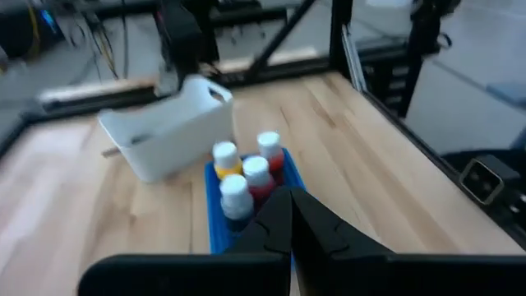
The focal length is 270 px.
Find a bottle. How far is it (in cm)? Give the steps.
Location: (227, 160)
Edge pixels: (214, 163), (238, 155)
Apparent size = √((238 − 214)² + (163 − 155)²) = 25 px
True size ≈ 2.9 cm
Distance = focal length × true size ÷ apparent size = 270 × 2.9 ÷ 25 = 31.3 cm
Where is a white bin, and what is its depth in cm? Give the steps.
Location: (165, 134)
Edge pixels: (120, 149), (232, 105)
Apparent size = √((232 − 120)² + (149 − 105)²) = 120 px
True size ≈ 18.1 cm
Distance = focal length × true size ÷ apparent size = 270 × 18.1 ÷ 120 = 40.7 cm
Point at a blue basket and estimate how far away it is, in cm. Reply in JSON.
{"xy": [222, 239], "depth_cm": 28.1}
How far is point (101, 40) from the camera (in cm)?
103.6
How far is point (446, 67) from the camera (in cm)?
242.9
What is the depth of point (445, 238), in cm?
30.8
